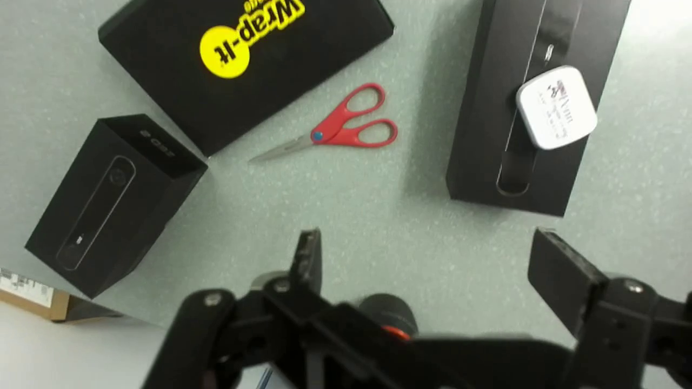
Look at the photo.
Which is at less depth: the surface at (583, 355) or the surface at (620, 300)?
Answer:
The surface at (583, 355)
Which is at less depth: the surface at (251, 143) or the surface at (102, 354)?
Answer:
The surface at (251, 143)
Camera-to-surface at (653, 221) range?
Answer:
420 millimeters
How far off is the surface at (92, 77) from whoever took this picture?
Answer:
474 millimeters
